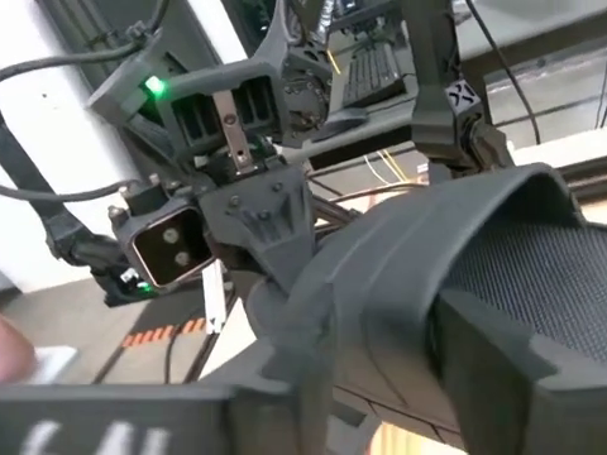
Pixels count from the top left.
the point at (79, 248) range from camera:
64.1 cm
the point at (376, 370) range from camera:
11.1 cm
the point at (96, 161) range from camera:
282.8 cm
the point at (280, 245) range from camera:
21.1 cm
